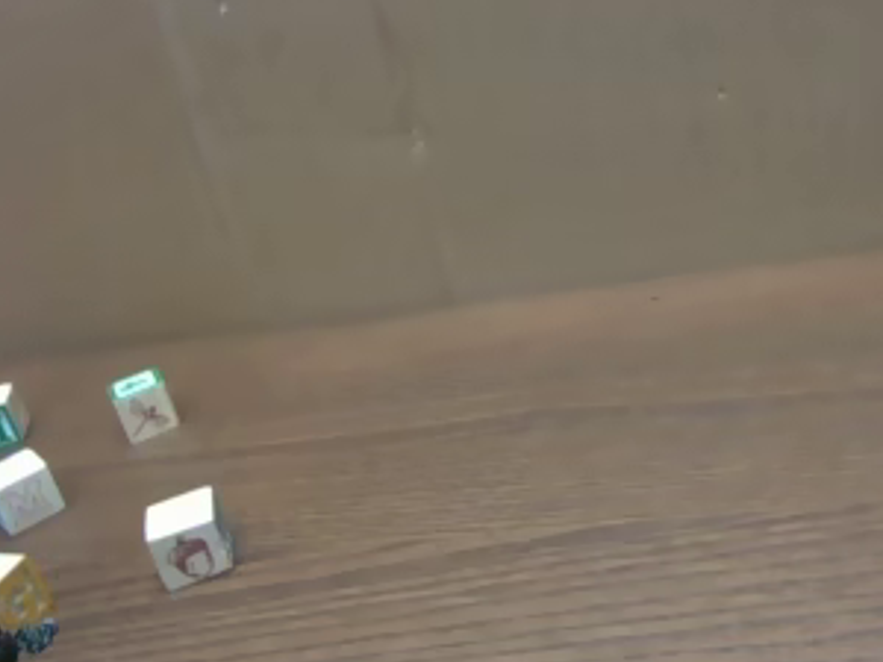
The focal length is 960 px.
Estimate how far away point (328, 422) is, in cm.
53.7
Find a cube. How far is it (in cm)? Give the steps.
Pixel: (186, 534)
Endpoints: (174, 497), (203, 577)
Span in the image = sqrt((203 - 174)^2 + (577 - 497)^2) = 85 px
Real span: about 3.8 cm
Depth = focal length * real span / span in the image = 960 * 3.8 / 85 = 42.9 cm
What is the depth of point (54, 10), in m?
0.604
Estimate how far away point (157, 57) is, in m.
0.609
